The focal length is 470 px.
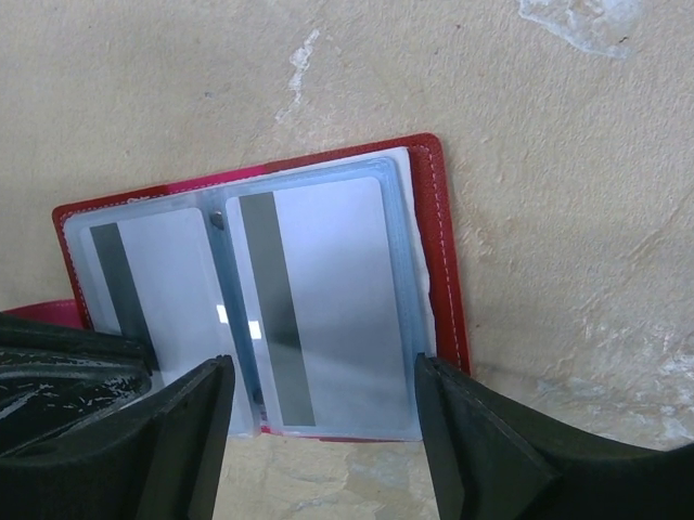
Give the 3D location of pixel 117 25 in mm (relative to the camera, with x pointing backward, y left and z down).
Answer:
(-168, 84, -85)

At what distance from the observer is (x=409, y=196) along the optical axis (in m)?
0.143

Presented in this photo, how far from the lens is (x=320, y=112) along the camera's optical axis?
154mm

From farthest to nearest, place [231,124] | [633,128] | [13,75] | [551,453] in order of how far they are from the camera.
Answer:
1. [13,75]
2. [231,124]
3. [633,128]
4. [551,453]

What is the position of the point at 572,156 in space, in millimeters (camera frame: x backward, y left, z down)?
(-137, -64, -30)

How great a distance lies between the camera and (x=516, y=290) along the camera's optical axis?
15.0 cm

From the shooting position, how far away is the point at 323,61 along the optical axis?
0.150 m

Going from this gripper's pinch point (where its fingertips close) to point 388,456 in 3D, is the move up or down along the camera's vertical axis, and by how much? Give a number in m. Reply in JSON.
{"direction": "down", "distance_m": 0.037}

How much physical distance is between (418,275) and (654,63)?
0.085 metres

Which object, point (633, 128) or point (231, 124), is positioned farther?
point (231, 124)

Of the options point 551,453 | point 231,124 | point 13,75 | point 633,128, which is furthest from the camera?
point 13,75

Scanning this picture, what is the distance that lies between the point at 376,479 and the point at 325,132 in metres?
0.132

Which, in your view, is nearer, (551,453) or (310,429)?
(551,453)

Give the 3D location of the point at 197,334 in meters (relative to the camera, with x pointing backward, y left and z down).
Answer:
(-0.173, 0.056, 0.028)

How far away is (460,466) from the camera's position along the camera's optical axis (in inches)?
3.83

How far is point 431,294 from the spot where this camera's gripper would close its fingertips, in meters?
0.044

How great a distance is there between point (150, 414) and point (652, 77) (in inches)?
5.80

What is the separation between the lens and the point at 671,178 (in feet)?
0.429

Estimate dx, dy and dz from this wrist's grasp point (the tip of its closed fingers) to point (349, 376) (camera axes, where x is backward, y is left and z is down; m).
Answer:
(-0.016, -0.008, 0.003)

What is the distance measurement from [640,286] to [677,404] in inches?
1.54

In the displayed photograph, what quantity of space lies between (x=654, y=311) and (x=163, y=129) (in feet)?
0.570

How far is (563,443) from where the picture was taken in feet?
0.241

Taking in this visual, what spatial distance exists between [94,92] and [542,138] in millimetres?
161

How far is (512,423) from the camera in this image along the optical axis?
0.282 ft

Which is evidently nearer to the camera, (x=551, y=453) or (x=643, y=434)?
(x=551, y=453)

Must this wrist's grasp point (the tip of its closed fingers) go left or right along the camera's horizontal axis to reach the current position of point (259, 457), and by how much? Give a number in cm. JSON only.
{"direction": "left", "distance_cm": 2.9}

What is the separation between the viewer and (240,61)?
0.158 metres
